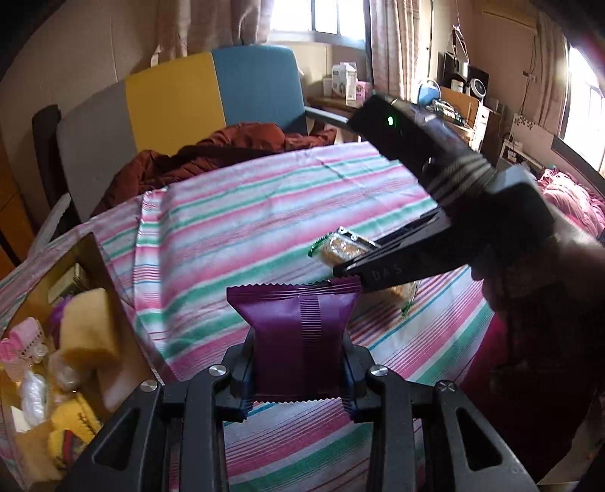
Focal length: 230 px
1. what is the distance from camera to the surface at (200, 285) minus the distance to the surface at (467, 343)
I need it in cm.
roughly 5.8 cm
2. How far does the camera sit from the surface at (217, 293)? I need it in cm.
roughly 22.1 cm
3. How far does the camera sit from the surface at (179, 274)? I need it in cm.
roughly 23.9 cm
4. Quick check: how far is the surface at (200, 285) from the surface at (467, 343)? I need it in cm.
roughly 27.5 cm
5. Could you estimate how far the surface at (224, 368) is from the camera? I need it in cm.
roughly 7.8 cm
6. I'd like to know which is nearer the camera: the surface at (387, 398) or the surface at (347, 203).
the surface at (387, 398)
